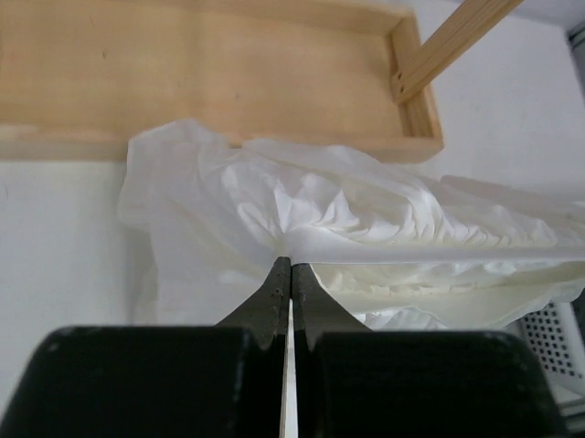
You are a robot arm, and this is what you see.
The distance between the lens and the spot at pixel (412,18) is 21 inches.
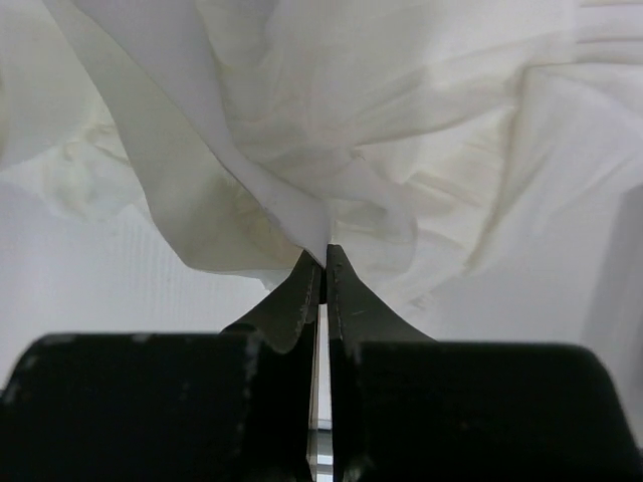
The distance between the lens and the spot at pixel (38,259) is 11 inches.
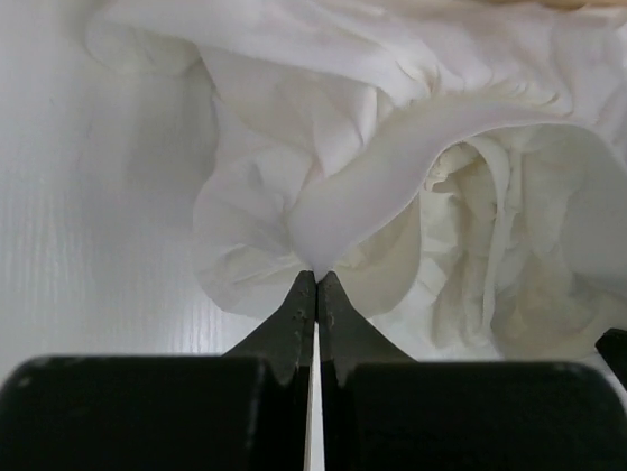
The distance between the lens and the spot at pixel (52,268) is 8 inches.
